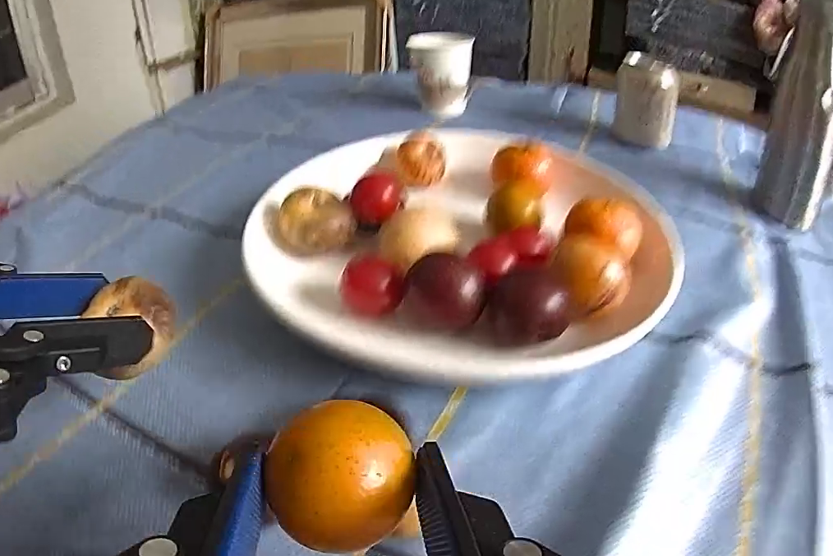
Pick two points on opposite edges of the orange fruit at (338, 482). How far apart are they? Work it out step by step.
True span ≈ 3.9 cm
Edges: (337, 554), (341, 400)
Span in the image = √((341 - 337)² + (554 - 400)²) = 154 px
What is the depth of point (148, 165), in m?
0.491
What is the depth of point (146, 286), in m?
0.193
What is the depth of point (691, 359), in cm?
21.3
